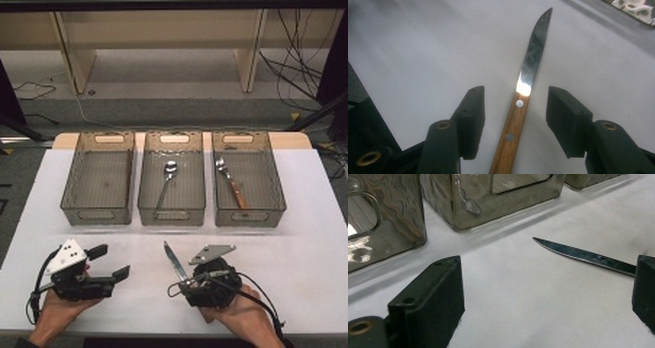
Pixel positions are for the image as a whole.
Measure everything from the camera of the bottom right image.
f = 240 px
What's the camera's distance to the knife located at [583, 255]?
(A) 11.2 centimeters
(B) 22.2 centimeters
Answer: (B) 22.2 centimeters
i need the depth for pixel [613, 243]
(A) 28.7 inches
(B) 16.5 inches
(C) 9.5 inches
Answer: (C) 9.5 inches
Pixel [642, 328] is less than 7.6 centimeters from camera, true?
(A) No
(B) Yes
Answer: (A) No
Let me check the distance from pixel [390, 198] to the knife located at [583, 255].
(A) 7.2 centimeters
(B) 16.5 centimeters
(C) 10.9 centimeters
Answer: (B) 16.5 centimeters
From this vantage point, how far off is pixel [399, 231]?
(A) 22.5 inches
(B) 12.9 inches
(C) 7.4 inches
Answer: (C) 7.4 inches
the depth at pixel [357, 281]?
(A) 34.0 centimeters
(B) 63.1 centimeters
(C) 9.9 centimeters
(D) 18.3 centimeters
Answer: (D) 18.3 centimeters
